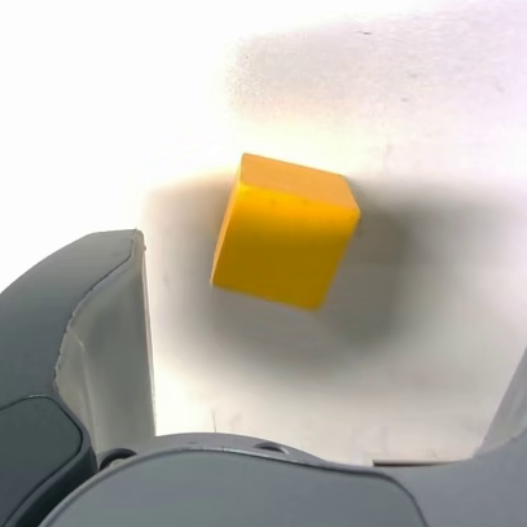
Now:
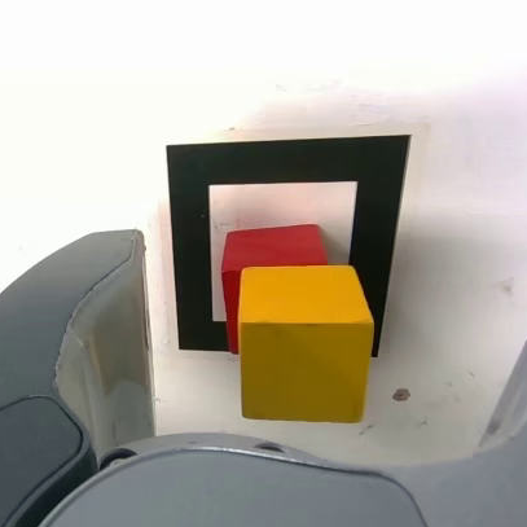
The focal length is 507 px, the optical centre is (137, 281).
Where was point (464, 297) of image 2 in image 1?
out of view
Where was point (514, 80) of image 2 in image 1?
out of view
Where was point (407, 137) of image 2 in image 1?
out of view
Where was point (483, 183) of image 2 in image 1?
out of view
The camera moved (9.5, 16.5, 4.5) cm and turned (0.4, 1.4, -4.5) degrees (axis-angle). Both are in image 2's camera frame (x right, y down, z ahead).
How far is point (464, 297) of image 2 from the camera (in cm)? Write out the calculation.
In image 1: out of view, so can't triangulate
Depth ≈ 22.3 cm
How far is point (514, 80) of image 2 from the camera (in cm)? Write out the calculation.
In image 1: out of view, so can't triangulate
Depth ≈ 18.3 cm
